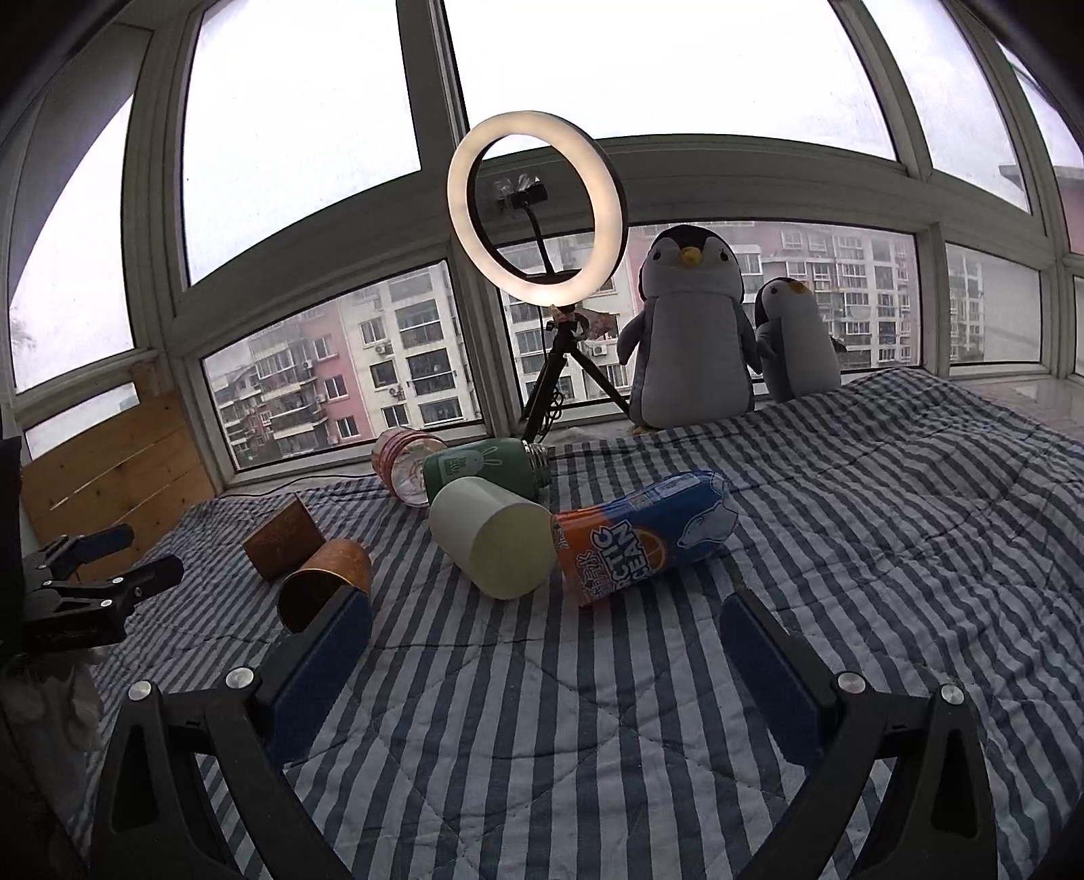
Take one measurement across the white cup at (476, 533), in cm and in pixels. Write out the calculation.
Physical size ≈ 11.1 cm
Edge pixels: (429, 511), (552, 568)
Size in the image = √((552 − 429)² + (568 − 511)²) = 136 px
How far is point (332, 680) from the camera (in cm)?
7.9
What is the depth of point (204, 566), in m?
0.427
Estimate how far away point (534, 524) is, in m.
0.297
